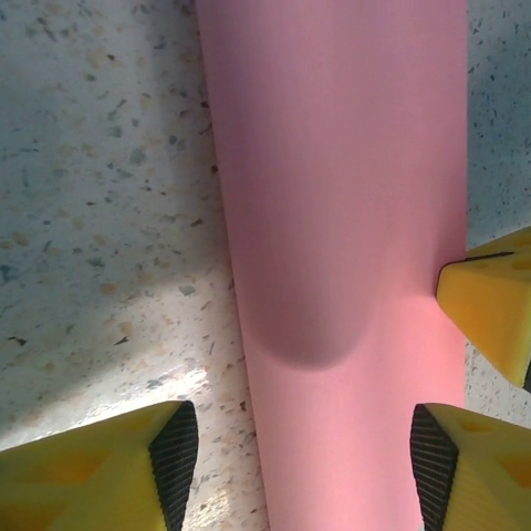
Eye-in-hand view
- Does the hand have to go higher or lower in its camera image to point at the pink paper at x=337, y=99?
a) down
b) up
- b) up
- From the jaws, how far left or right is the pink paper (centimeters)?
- right by 0.8 cm
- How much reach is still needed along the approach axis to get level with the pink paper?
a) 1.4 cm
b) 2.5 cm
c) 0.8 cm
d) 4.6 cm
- d) 4.6 cm
